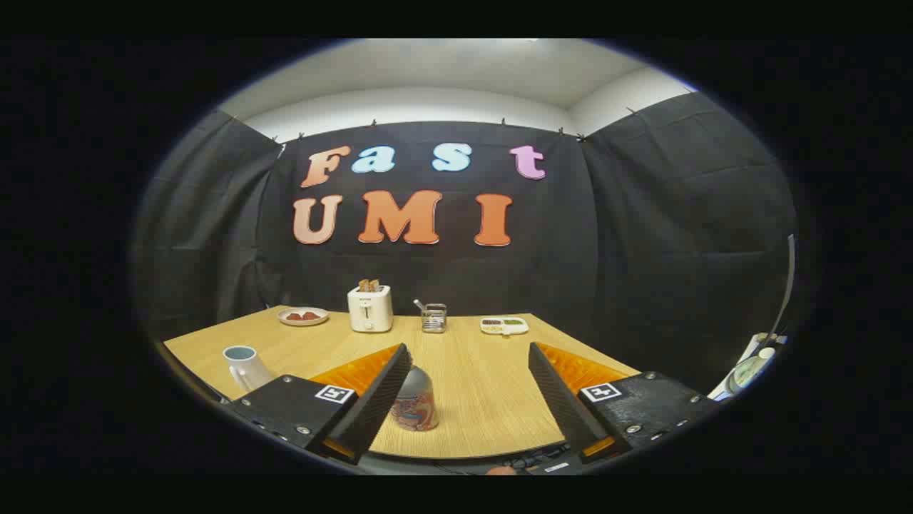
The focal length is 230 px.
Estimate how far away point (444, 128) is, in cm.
100.8
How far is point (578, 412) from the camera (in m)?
0.06
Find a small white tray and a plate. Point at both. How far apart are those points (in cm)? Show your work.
Small white tray: at (504, 325), depth ≈ 79.0 cm
Plate: at (303, 316), depth ≈ 75.4 cm
Offset across the image ≈ 81.2 cm
Depth offset = 79.0 − 75.4 = 3.6 cm
Straight-line distance = √(offset across the image² + depth offset²) = √(81.2² + 3.6²) = 81.3 cm
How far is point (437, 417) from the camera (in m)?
0.27
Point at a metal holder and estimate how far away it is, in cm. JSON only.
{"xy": [433, 318], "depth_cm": 79.4}
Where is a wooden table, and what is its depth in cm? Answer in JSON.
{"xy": [485, 385], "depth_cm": 41.5}
